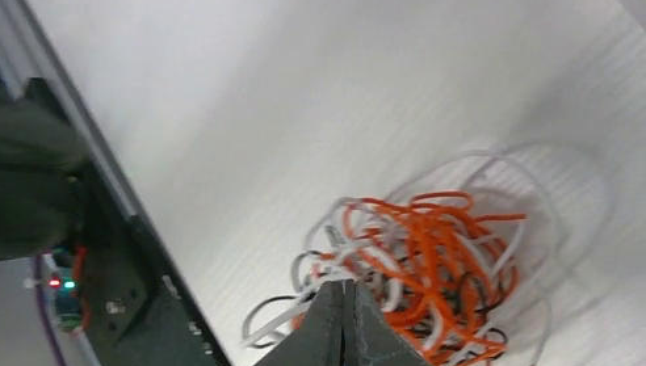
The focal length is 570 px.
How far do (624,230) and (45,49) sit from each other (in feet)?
1.333

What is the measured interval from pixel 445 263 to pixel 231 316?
16.4cm

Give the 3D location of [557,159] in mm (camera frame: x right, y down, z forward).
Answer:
(82, -8, 196)

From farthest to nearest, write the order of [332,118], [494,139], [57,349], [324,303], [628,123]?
[57,349] > [332,118] > [494,139] > [628,123] > [324,303]

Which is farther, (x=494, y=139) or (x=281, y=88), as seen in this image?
(x=281, y=88)

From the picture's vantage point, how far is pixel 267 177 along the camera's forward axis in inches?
11.42

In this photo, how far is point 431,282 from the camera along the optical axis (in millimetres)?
188

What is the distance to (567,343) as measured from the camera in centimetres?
19.6

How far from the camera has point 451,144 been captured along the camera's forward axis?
0.730 feet

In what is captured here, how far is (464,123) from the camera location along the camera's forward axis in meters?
0.218

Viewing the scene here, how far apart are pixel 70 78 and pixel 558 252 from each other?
0.352 metres

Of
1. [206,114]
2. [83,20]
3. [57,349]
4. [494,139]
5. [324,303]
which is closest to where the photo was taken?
[324,303]

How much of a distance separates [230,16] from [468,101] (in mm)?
142

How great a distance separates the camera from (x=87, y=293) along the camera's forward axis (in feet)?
1.306

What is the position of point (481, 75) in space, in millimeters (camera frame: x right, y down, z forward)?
(59, -40, 213)

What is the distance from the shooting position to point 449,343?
19.7 cm

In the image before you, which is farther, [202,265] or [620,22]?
[202,265]

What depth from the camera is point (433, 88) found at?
22.6 centimetres

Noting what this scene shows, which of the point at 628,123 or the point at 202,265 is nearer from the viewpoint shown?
the point at 628,123

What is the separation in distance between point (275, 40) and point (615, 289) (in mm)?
186

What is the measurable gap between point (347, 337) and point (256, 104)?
20.6cm

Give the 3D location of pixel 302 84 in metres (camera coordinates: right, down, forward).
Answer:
(-0.009, -0.046, 0.271)

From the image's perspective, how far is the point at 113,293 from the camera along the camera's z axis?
0.376 m
